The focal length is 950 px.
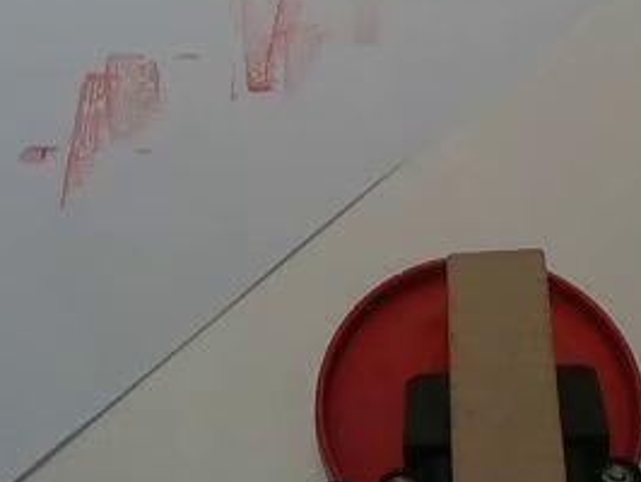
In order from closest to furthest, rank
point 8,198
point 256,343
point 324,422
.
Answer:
1. point 324,422
2. point 256,343
3. point 8,198

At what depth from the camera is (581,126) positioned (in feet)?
0.767

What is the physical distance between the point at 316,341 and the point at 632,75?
0.111 metres

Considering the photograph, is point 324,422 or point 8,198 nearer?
point 324,422

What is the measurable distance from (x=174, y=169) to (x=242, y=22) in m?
0.048

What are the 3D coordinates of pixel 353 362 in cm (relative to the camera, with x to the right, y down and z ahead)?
(0.7, 2.4, 19.4)

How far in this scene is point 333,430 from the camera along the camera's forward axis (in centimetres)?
18.8

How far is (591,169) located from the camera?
8.97 inches

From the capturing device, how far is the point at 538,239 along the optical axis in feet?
0.718

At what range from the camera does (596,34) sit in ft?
0.815

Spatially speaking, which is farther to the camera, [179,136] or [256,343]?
[179,136]

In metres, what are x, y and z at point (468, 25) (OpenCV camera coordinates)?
(0.040, -0.058, 0.251)

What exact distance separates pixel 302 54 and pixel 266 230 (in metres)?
0.053

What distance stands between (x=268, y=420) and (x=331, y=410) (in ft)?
0.049

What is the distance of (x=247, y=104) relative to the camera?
0.240 metres

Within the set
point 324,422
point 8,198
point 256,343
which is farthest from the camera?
point 8,198

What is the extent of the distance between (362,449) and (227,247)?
0.192ft

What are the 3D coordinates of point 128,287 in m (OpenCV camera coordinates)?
(-0.040, 0.010, 0.215)

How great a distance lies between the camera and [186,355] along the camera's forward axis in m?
0.206

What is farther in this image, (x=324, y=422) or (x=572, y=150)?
(x=572, y=150)

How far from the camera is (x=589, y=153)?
0.230 meters

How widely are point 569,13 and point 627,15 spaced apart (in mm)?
17

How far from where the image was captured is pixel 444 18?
25.3 cm
